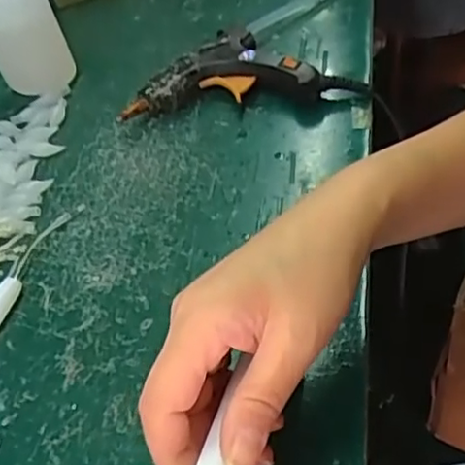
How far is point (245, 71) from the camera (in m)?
0.458
